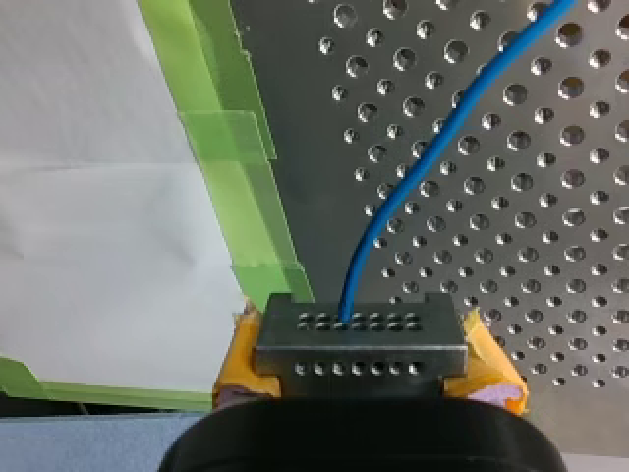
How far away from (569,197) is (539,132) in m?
0.04

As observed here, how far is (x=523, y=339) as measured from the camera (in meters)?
0.32

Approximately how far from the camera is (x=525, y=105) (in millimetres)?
238

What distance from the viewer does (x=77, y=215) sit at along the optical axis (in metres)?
0.37

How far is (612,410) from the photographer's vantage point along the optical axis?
0.33 meters

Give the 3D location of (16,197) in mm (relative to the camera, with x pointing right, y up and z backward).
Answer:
(-184, 23, -380)

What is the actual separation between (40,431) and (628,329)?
46.1 cm

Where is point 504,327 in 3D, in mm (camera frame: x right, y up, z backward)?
(103, -50, -317)

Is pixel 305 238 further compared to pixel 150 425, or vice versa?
pixel 150 425

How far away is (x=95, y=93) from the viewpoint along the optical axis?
11.89 inches

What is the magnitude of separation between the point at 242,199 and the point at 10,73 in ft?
0.44

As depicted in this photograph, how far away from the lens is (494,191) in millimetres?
266

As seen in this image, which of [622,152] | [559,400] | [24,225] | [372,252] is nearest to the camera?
[622,152]

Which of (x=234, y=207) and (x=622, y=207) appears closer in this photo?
(x=622, y=207)

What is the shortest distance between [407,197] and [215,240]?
118mm

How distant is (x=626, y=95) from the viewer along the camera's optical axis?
22.5 centimetres

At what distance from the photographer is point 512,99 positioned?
23.9cm

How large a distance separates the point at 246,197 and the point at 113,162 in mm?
78

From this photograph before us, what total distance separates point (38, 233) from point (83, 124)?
11.0 centimetres

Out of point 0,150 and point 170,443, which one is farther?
point 170,443

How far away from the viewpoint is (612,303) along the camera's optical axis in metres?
0.29

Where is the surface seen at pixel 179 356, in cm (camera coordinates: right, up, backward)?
(-9.6, -8.6, -42.7)

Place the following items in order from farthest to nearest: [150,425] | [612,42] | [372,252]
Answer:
[150,425] > [372,252] > [612,42]
